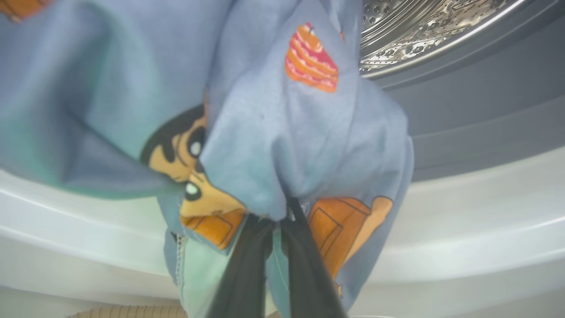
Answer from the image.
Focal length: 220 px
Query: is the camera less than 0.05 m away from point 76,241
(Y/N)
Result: N.
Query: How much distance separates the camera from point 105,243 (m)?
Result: Roughly 0.114 m.
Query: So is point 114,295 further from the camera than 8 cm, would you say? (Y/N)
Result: Y.
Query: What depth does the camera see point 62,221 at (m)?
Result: It's about 0.106 m away.
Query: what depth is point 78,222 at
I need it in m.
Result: Maybe 0.109 m.
